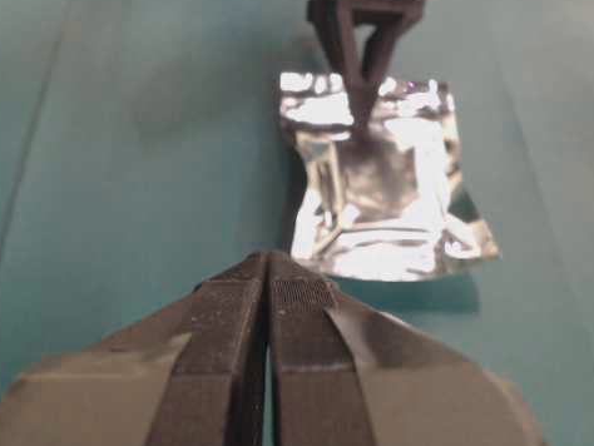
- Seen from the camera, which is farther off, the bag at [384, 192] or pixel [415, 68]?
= pixel [415, 68]
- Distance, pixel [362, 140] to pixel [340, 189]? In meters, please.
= 0.043
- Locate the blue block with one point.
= Can't see any blue block
